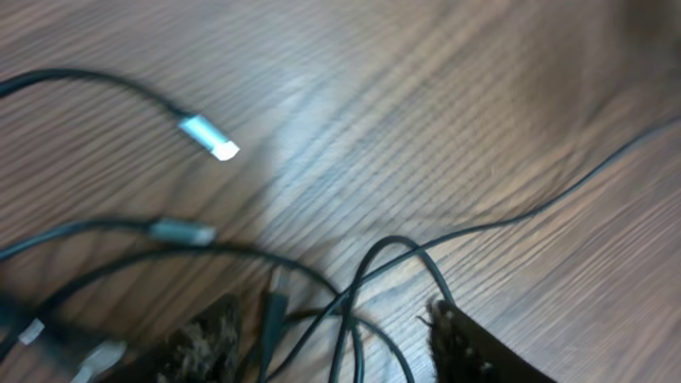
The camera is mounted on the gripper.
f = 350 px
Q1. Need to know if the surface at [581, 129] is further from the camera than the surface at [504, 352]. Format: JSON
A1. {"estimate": true}

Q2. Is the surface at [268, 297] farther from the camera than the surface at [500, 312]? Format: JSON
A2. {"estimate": false}

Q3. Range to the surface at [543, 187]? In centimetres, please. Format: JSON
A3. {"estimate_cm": 23.6}

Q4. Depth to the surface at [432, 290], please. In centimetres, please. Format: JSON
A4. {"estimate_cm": 22.1}

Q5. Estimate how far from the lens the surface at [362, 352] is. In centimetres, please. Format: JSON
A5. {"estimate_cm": 21.1}

